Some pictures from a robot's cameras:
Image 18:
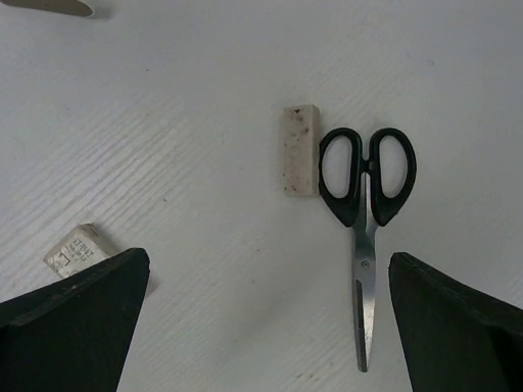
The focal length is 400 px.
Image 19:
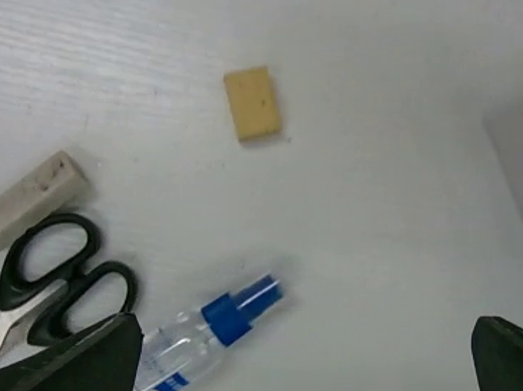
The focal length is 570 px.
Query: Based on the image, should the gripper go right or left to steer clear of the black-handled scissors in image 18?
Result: left
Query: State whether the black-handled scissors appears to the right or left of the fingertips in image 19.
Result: left
